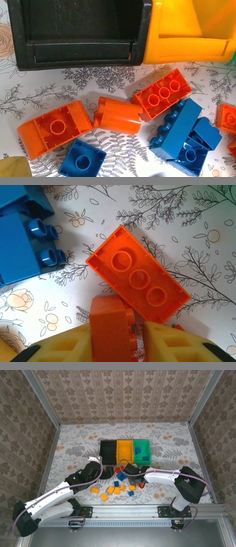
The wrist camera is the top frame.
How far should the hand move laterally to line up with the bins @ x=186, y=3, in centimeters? 6.3 centimeters right
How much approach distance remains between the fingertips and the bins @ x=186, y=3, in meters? 0.281 meters
